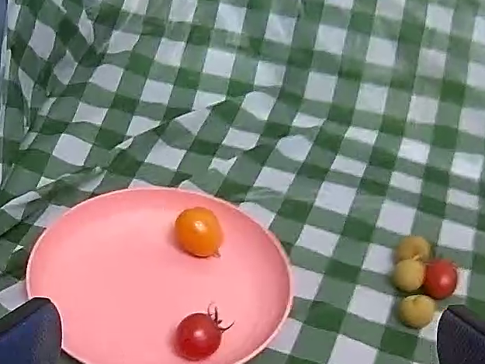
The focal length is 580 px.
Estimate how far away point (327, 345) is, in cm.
41.1
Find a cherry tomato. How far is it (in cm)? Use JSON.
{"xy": [198, 230], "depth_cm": 46.3}
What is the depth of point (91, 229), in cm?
46.6
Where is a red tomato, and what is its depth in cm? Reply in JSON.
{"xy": [439, 286], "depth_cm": 45.1}
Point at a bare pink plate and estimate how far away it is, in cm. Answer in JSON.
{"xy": [111, 265], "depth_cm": 44.6}
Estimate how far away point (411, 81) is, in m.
0.653
